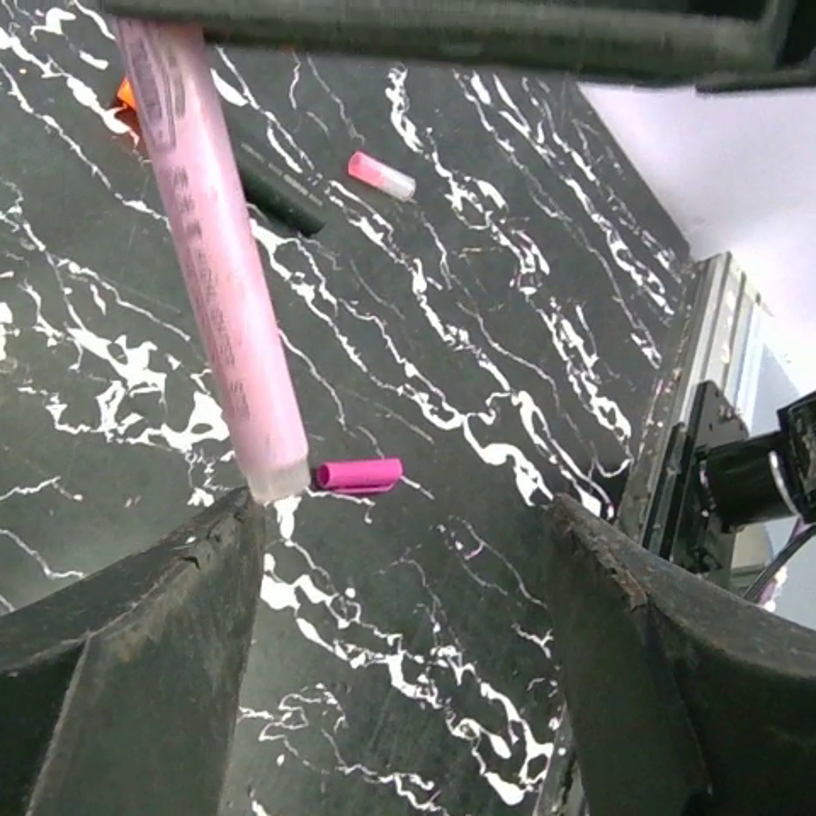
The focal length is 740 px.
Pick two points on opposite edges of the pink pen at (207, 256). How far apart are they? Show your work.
Actual span: about 1.1 cm
Edges: (180, 264), (254, 244)
Span in the image = sqrt((254 - 180)^2 + (264 - 244)^2) = 77 px
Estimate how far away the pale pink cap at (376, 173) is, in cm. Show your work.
Actual span: about 4.1 cm
Edges: (349, 160), (413, 192)
Span in the image = sqrt((413 - 349)^2 + (192 - 160)^2) = 72 px
Distance from the camera = focal length * actual span / span in the image = 740 * 4.1 / 72 = 42.1 cm
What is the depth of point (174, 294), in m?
0.304
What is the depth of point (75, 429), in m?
0.260
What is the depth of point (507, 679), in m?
0.365
